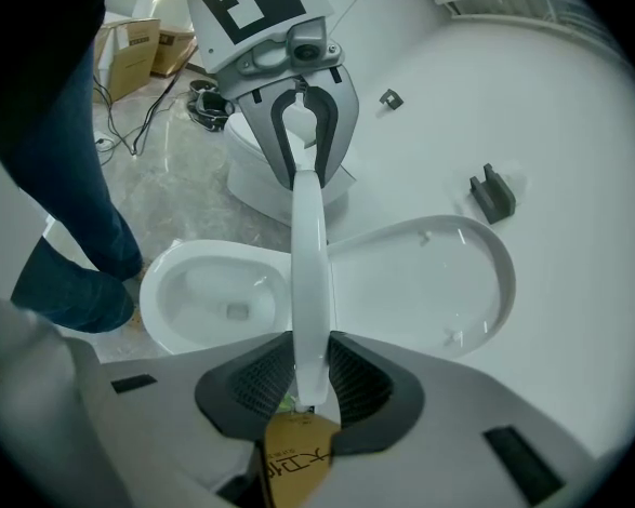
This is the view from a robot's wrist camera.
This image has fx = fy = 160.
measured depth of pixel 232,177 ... 34.9 inches
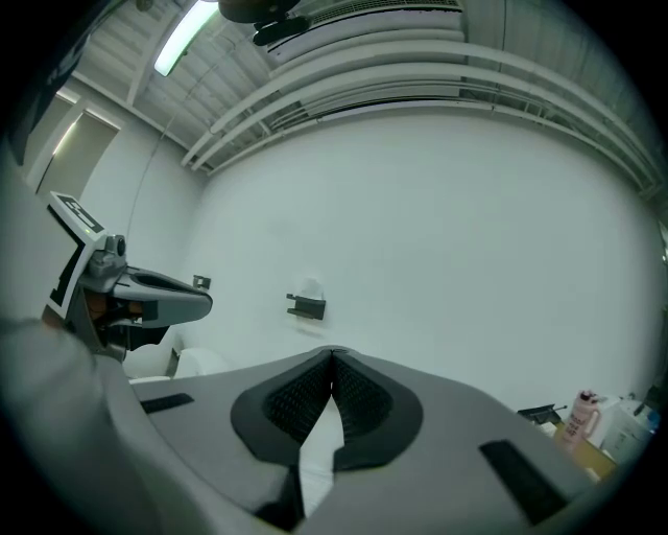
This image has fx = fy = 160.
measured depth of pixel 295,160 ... 43.2 inches
